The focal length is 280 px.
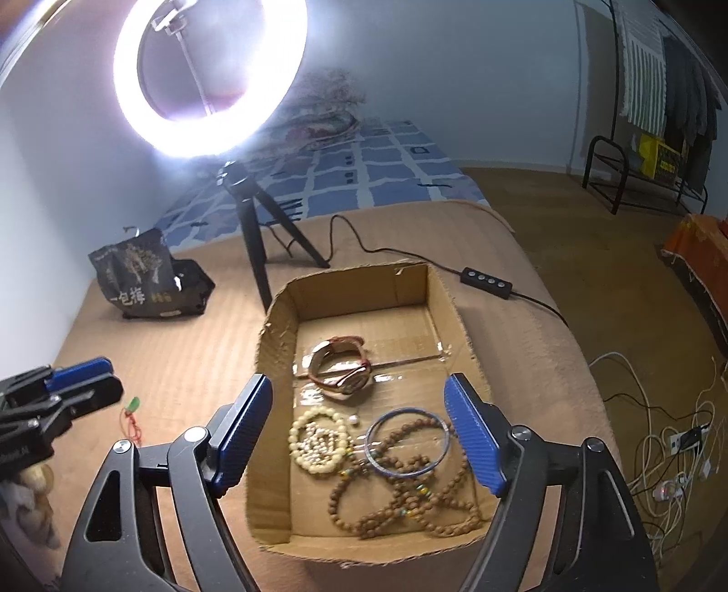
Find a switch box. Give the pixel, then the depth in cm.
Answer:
[486, 283], 32.2 cm

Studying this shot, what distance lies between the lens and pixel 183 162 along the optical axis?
2.906 feet

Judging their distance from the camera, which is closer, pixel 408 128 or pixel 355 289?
pixel 355 289

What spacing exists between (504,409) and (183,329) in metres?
0.424

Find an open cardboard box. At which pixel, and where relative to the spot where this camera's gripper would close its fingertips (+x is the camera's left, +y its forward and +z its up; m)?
(278, 328), offset (0.082, 0.146, 0.010)

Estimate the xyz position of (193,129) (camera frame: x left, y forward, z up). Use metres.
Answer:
(0.182, 0.225, 0.191)

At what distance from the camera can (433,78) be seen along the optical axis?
41.88 inches

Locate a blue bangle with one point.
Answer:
[407,440]

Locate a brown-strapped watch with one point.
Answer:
(339, 369)

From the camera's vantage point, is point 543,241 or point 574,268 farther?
point 543,241

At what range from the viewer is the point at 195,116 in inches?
8.47

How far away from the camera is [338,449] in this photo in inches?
8.30

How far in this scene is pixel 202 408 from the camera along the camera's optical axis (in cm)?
26.5

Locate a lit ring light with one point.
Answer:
(209, 73)

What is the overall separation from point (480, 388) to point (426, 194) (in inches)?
18.36

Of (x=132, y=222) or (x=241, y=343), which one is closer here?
(x=241, y=343)

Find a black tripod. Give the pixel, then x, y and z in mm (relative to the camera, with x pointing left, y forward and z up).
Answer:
[256, 238], at (124, 318, 78)

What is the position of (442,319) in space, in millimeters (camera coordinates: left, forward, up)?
(-82, 267, -17)

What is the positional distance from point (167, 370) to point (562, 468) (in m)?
0.408

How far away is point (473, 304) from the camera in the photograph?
317mm

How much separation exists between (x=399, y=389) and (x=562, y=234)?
1.108 metres

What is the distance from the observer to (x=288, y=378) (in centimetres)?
26.6

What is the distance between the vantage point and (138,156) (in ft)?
2.080
